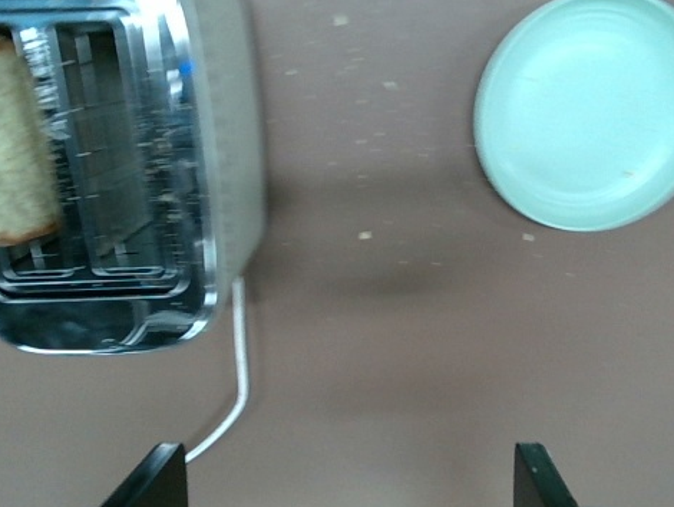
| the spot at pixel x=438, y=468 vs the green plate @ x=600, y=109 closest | the green plate @ x=600, y=109 |
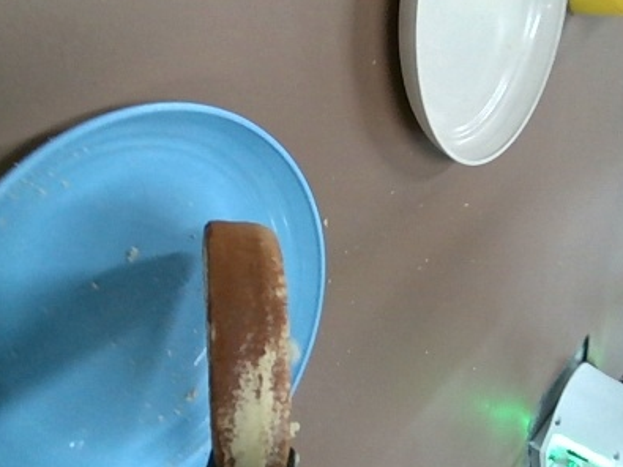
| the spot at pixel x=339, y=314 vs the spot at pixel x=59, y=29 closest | the spot at pixel x=59, y=29 |
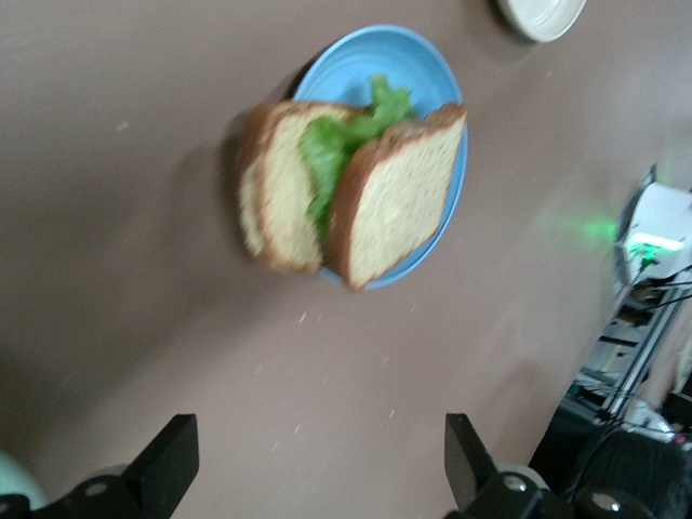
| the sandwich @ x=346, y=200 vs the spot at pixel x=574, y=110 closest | the sandwich @ x=346, y=200 |
